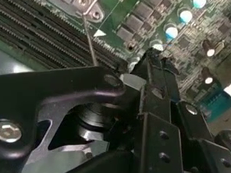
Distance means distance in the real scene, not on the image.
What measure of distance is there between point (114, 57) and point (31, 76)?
12.9 centimetres

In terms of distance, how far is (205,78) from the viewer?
21.2cm

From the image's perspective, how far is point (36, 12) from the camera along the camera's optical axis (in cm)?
20.6

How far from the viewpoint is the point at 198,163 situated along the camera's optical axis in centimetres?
9.4

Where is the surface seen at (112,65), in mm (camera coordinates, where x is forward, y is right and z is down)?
(220, -2, -15)

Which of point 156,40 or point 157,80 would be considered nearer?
point 157,80

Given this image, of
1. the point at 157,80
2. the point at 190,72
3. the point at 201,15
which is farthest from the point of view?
the point at 190,72

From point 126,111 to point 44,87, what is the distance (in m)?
0.03

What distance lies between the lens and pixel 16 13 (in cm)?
20.7

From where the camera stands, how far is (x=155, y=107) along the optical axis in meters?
0.11

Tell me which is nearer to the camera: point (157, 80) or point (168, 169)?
point (168, 169)

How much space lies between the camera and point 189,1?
0.20 metres

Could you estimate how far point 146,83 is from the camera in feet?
0.42

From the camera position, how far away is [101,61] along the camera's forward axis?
222 mm

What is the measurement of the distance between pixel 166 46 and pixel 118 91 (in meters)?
0.11

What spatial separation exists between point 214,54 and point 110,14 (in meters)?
0.08

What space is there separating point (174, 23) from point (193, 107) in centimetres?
9.2

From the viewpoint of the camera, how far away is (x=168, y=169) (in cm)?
7.8

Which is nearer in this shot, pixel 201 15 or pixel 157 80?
pixel 157 80

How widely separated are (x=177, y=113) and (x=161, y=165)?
44mm

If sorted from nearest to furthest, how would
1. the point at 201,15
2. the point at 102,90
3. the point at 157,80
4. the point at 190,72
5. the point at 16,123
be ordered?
1. the point at 16,123
2. the point at 102,90
3. the point at 157,80
4. the point at 201,15
5. the point at 190,72

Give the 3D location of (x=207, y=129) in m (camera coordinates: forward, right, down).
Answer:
(0.114, 0.034, 0.016)

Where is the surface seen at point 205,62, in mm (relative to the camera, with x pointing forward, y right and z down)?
(217, 64, -17)
